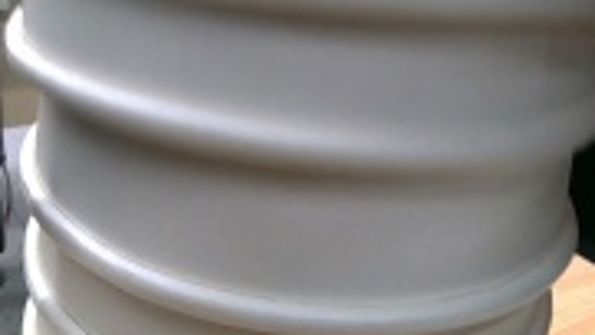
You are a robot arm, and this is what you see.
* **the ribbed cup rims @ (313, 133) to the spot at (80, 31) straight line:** 0.9in
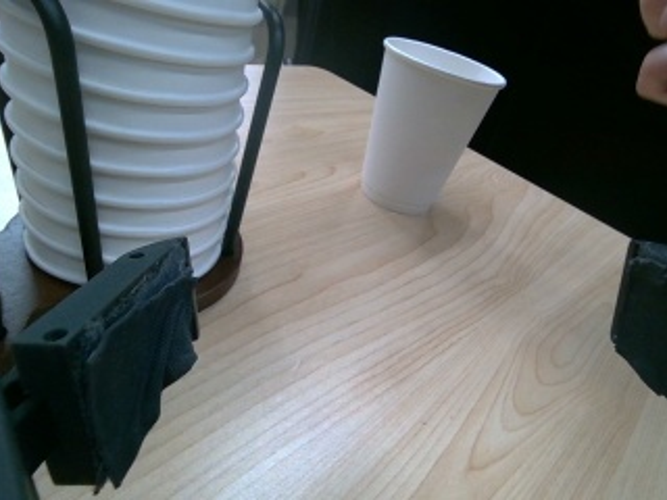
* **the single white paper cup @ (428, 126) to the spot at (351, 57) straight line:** 53.1in
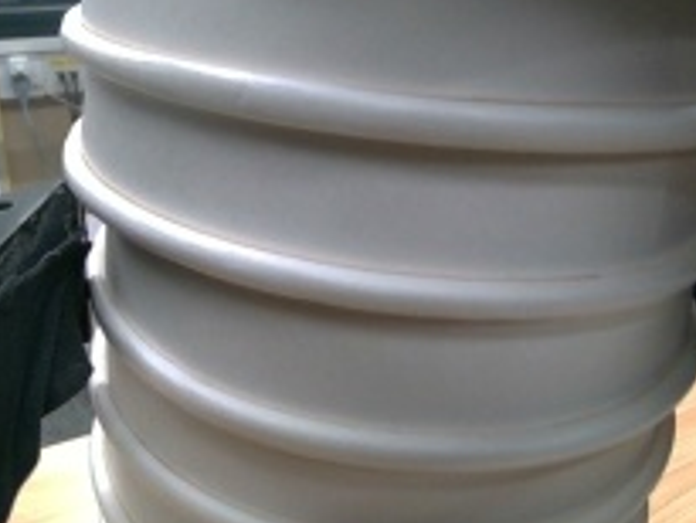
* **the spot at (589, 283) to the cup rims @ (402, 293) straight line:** 0.7in
